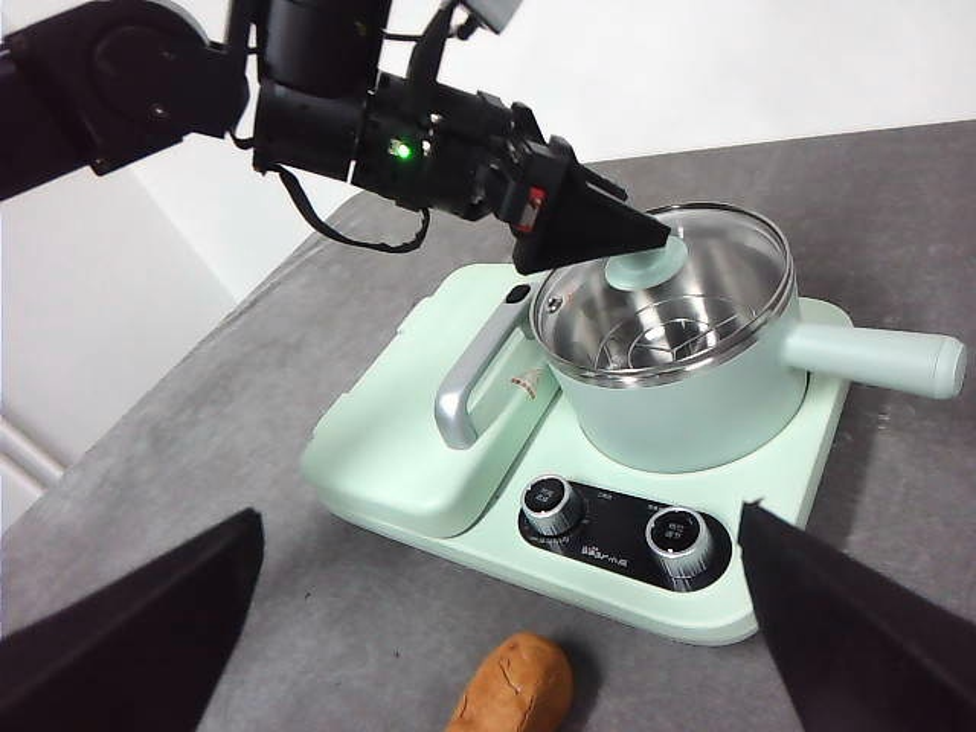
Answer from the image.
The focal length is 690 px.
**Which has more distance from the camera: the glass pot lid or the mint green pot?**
the glass pot lid

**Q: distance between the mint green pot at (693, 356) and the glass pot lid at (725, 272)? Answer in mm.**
93 millimetres

